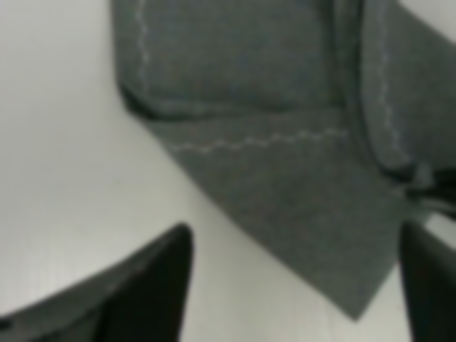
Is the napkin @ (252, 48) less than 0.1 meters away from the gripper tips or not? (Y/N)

N

